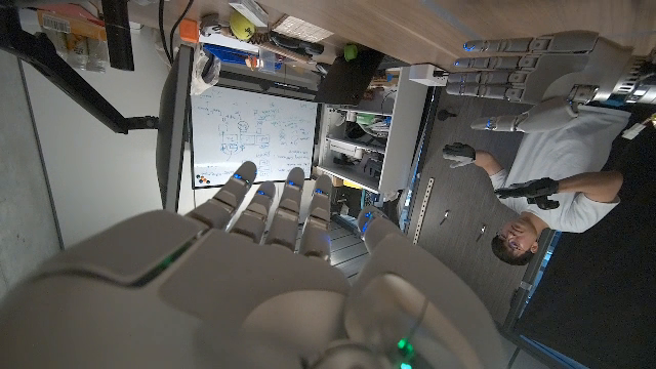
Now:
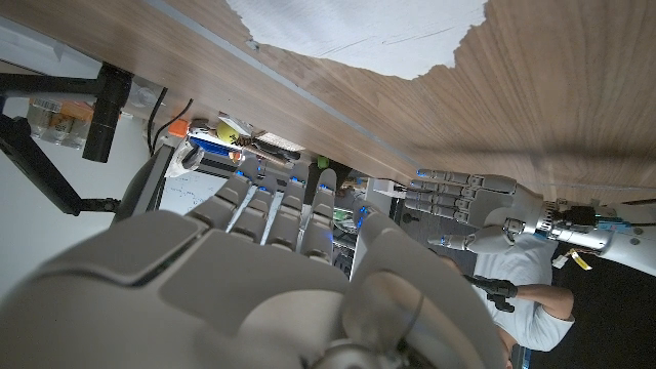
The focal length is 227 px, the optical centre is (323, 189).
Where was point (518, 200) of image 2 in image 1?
[595, 59]
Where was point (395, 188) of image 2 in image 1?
[435, 73]
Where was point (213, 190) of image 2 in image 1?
[238, 105]
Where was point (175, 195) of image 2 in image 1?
[203, 114]
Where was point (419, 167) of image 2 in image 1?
[470, 37]
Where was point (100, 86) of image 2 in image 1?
out of view
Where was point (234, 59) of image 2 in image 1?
out of view
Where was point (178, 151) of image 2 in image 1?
[195, 62]
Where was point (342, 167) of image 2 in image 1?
[373, 56]
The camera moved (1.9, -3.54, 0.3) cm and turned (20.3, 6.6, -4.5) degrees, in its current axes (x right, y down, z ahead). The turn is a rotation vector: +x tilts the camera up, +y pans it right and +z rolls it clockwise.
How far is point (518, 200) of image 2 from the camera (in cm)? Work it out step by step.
Same point in image 1: (595, 59)
Lens distortion: small, but non-square pixels can throw off triangulation
Depth by eye ≈ 46.8 cm
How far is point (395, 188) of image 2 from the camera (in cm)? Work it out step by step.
Same point in image 1: (435, 73)
Lens distortion: small, but non-square pixels can throw off triangulation
Depth by eye ≈ 88.1 cm
